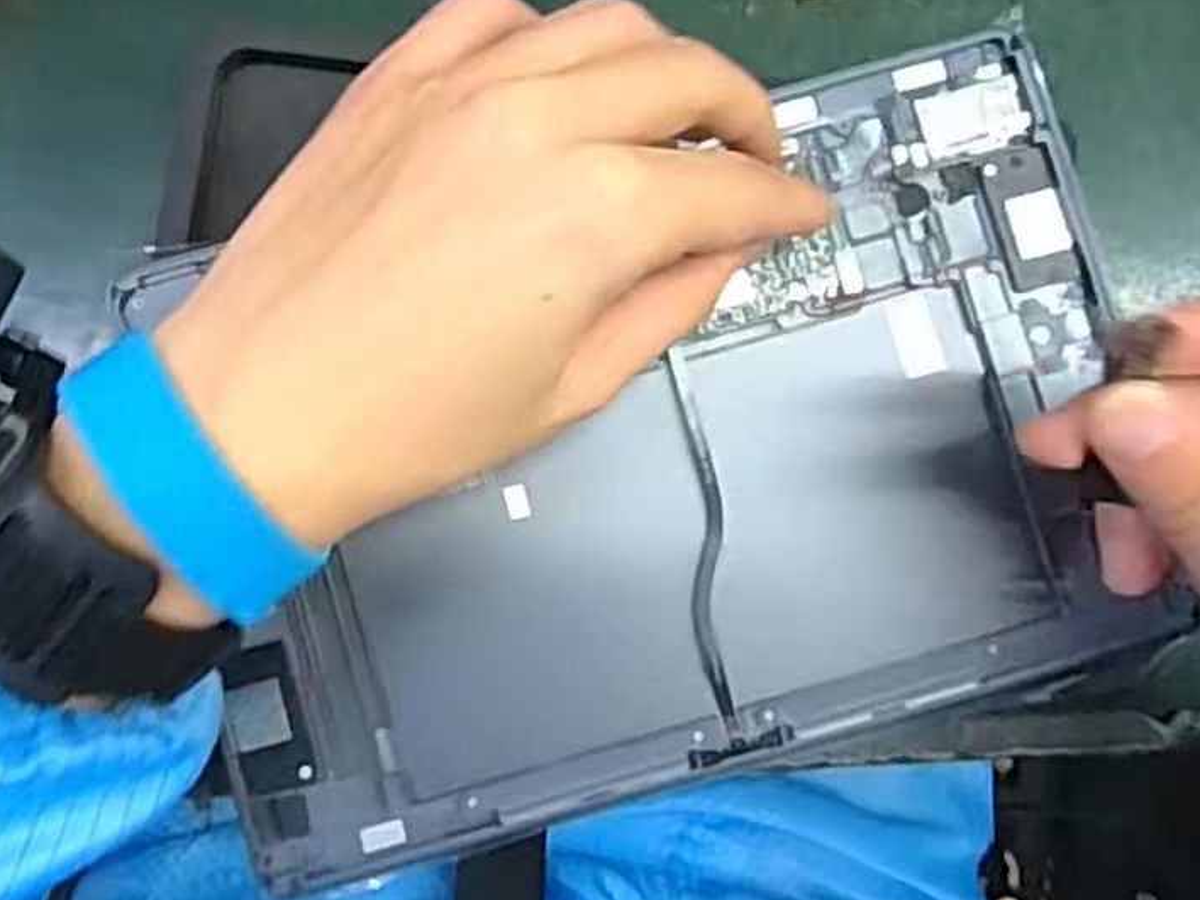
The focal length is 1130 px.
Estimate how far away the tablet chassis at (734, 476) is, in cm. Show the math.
Edge pixels: (123, 326), (1051, 89)
Physical size: about 25.7 cm
Apparent size = sqrt((1051 - 123)^2 + (326 - 89)^2) = 958 px
Distance = focal length * physical size / apparent size = 1130 * 25.7 / 958 = 30.3 cm
